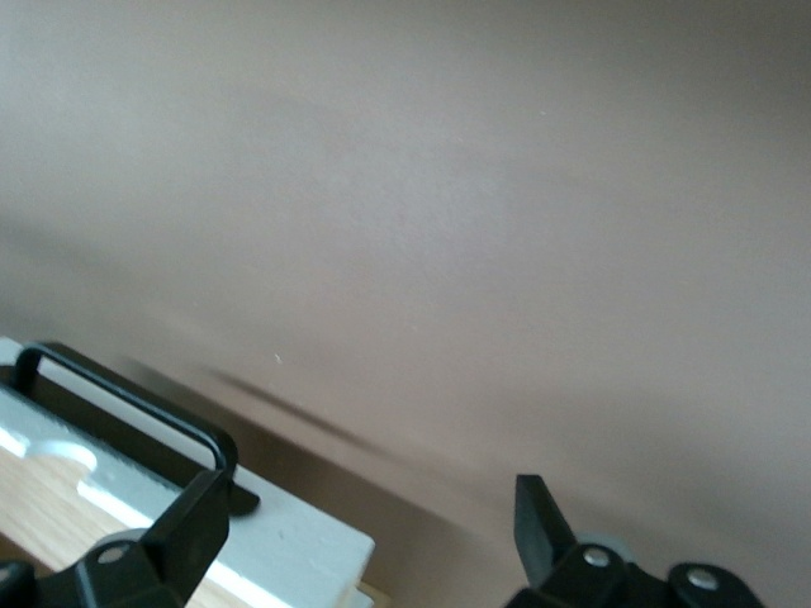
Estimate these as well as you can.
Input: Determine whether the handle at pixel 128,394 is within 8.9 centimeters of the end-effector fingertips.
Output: no
